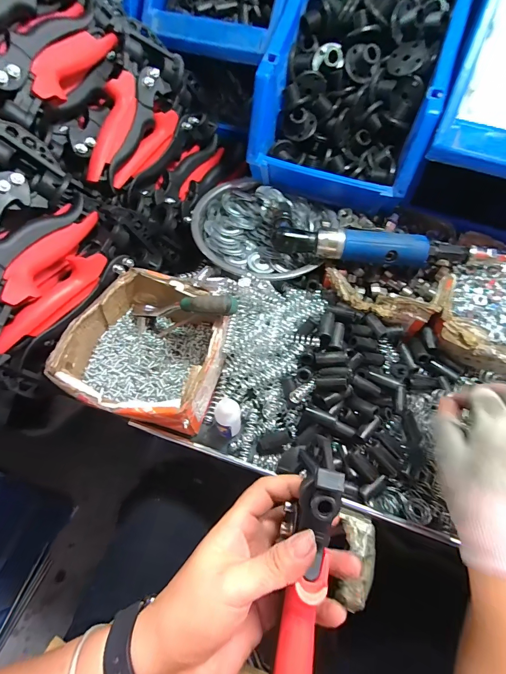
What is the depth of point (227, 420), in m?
0.339
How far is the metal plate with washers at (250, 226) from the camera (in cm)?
43.9
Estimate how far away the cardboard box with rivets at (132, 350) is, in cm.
37.4
